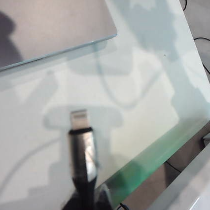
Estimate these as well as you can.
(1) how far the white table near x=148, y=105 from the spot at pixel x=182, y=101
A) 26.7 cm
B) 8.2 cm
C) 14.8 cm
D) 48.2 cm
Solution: B)
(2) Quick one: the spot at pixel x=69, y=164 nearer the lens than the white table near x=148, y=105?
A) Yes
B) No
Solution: A)
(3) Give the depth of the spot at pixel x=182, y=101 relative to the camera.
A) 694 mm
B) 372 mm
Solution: B)
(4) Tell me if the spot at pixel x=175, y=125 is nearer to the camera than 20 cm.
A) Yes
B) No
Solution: B)
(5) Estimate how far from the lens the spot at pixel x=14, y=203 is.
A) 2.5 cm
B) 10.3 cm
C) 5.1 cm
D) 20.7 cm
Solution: D)
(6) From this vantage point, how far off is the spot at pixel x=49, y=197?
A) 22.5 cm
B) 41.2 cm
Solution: A)
